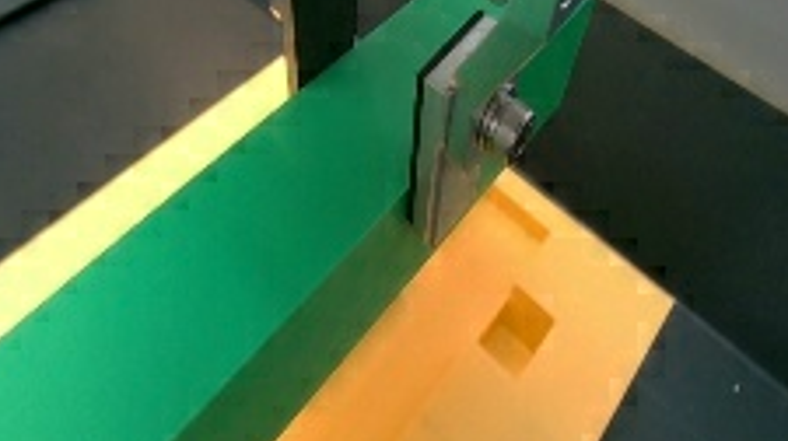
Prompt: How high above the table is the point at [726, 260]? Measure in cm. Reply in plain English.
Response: It's 3.2 cm up.

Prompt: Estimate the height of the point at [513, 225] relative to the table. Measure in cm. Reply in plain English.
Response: It's 4.3 cm up.

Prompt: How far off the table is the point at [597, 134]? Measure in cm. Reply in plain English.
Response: Its height is 4.3 cm.

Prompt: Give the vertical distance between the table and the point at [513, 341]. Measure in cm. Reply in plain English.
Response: Its height is 2.9 cm.

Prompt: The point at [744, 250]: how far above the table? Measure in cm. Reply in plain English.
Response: It's 4.1 cm up.

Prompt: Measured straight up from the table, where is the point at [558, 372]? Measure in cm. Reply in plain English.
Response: It's 5.4 cm up.

